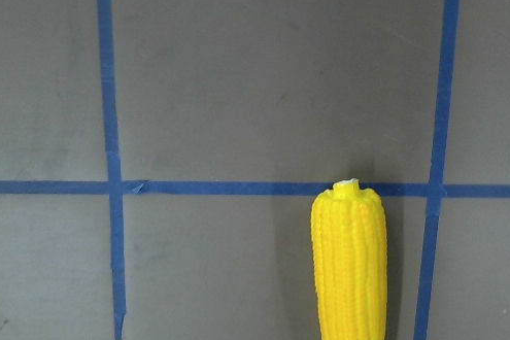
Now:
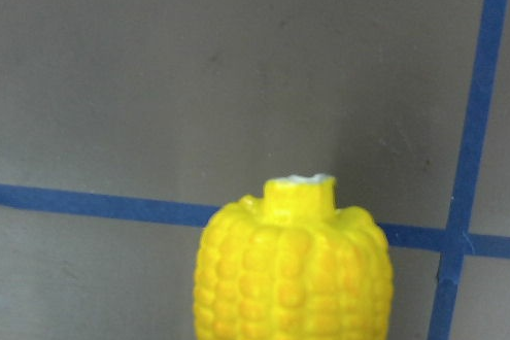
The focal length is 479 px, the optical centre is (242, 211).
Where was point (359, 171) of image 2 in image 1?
[373, 154]
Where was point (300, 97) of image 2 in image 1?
[334, 113]
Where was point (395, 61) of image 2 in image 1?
[389, 87]
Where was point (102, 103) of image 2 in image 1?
[219, 129]
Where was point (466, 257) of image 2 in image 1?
[442, 199]
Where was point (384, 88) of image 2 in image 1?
[384, 103]
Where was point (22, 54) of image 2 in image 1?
[172, 105]
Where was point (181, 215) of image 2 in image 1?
[269, 189]
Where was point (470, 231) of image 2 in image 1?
[444, 183]
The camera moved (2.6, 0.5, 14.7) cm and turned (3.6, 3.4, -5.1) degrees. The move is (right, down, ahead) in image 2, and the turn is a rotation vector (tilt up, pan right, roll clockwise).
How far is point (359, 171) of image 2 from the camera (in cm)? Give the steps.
Same point in image 1: (373, 154)
Lens distortion: small
Corrected for the turn = (373, 154) rotated by (-3.6, -3.4, 5.1) degrees = (346, 195)
Disparity in y = 195 - 171 = 24 px
Pixels from centre = 195 - 211 = -16 px
Depth = (focal length * move down - pixels from centre * move ahead) / disparity = (479 * 0.5 - (-16) * 14.7) / 24 = (239.5 - (-235.2)) / 24 = 474.7 / 24 = 19.8 cm
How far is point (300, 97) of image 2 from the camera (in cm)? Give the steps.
Same point in image 1: (334, 113)
Lens distortion: small
Corrected for the turn = (334, 113) rotated by (-3.6, -3.4, 5.1) degrees = (311, 152)
Disparity in y = 152 - 97 = 55 px
Pixels from centre = 152 - 211 = -59 px
Depth = (focal length * move down - pixels from centre * move ahead) / disparity = (479 * 0.5 - (-59) * 14.7) / 55 = (239.5 - (-867.3)) / 55 = 1106.8 / 55 = 20.1 cm
